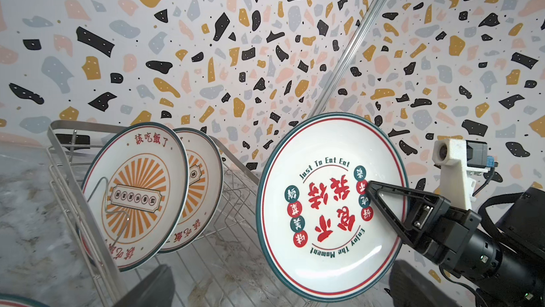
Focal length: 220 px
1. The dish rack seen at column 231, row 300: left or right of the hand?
left
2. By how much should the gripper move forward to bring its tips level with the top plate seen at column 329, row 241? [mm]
around 130 mm
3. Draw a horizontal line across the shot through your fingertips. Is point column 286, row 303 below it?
yes
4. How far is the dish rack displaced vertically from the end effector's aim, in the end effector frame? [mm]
down: 264 mm
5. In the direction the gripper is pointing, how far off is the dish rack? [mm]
around 153 mm
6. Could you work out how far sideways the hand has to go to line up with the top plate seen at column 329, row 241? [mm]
right: 61 mm
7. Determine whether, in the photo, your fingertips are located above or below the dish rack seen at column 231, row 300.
above
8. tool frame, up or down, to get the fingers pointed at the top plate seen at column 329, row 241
down
